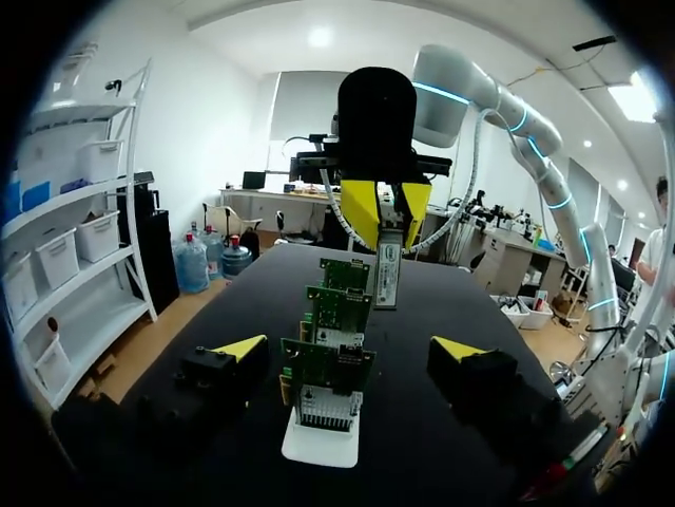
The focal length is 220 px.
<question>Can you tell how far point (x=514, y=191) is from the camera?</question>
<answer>2.4m</answer>
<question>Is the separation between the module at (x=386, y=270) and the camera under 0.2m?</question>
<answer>yes</answer>
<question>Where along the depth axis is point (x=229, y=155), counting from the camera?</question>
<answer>2.4m</answer>
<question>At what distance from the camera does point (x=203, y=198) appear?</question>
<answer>2.1m</answer>
